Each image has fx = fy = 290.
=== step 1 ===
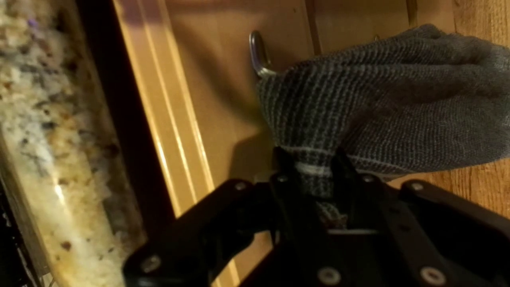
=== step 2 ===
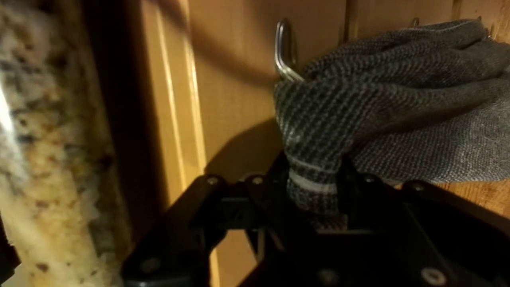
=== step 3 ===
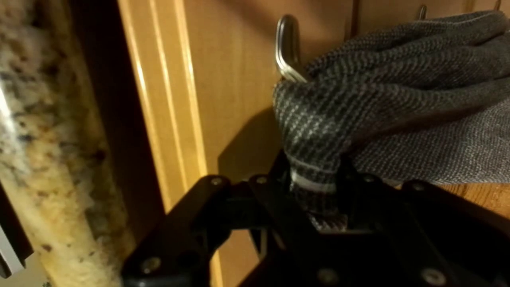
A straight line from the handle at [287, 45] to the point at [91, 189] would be 108 millimetres long.
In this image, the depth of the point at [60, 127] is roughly 94 millimetres.
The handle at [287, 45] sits 146 millimetres from the camera.
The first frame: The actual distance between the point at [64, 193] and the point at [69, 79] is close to 40 millimetres.
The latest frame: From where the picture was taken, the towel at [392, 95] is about 138 millimetres away.
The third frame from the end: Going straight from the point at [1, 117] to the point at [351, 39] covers 306 millimetres.
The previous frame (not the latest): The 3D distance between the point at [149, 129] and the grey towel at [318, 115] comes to 80 millimetres.
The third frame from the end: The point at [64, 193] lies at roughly 102 millimetres from the camera.
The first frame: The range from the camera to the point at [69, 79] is 102 millimetres.
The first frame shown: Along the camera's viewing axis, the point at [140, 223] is 124 millimetres out.
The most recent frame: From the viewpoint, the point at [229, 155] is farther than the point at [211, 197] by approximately 31 millimetres.
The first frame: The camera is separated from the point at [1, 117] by 97 millimetres.
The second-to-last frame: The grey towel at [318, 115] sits 142 millimetres from the camera.
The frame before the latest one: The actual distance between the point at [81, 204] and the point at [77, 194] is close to 4 millimetres.
